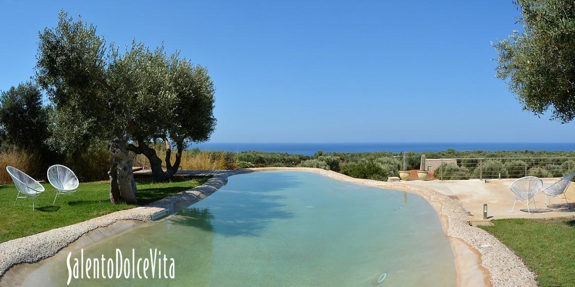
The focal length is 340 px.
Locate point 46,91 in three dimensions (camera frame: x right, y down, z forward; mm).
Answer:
(-5839, -1269, 8234)

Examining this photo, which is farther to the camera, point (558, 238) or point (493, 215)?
point (493, 215)

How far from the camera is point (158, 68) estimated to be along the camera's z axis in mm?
10875

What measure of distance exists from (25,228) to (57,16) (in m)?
4.60

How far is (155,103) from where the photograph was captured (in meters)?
9.50

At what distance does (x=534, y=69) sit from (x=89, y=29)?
915 centimetres

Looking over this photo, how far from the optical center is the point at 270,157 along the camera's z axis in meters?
25.2

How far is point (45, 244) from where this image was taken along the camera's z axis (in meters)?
5.31

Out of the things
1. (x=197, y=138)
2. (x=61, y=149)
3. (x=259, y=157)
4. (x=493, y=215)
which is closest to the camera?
(x=493, y=215)

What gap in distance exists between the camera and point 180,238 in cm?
682

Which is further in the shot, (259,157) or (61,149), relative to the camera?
(259,157)

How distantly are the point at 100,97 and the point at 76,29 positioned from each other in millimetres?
1660

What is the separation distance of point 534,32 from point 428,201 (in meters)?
5.62

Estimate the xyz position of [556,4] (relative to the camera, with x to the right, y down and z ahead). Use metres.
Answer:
(4.13, -2.14, 5.21)

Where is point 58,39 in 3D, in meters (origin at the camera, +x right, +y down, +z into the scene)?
(-5.00, -2.27, 7.42)

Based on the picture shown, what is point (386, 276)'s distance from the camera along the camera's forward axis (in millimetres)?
5148

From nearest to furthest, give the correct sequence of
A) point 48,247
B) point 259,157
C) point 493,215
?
point 48,247 → point 493,215 → point 259,157

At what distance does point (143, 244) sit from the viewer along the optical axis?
20.6 ft

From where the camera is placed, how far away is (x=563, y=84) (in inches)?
219

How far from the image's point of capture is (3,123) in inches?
528

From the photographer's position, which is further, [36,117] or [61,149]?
[36,117]

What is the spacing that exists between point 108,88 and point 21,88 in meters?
8.42

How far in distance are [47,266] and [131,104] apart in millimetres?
5138
